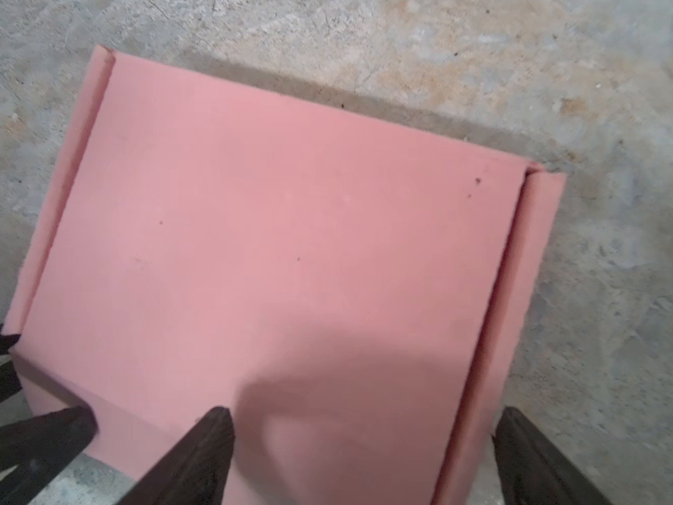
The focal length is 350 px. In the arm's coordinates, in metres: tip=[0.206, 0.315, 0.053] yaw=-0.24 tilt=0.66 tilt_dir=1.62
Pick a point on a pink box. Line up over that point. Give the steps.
Pink box: pixel (284, 258)
Going straight down, the gripper lands at: (352, 428)
Offset right in the picture ~ -0.020 m
Offset up in the picture ~ 0.044 m
Picture right, in the arm's axes = (cos(yaw), sin(yaw)) = (cos(-0.24), sin(-0.24)) = (0.971, -0.238)
Picture up, in the arm's axes = (-sin(yaw), cos(yaw)) = (0.238, 0.971)
Move = offset right * picture right + offset up * picture up = -0.020 * (0.971, -0.238) + 0.044 * (0.238, 0.971) = (-0.009, 0.047) m
New position = tip + move = (0.206, 0.315) + (-0.009, 0.047) = (0.197, 0.362) m
Distance to move = sqrt((-0.009)**2 + 0.047**2) = 0.048 m
Lined up already (within 0.02 m)? 0.048 >= 0.02, so no
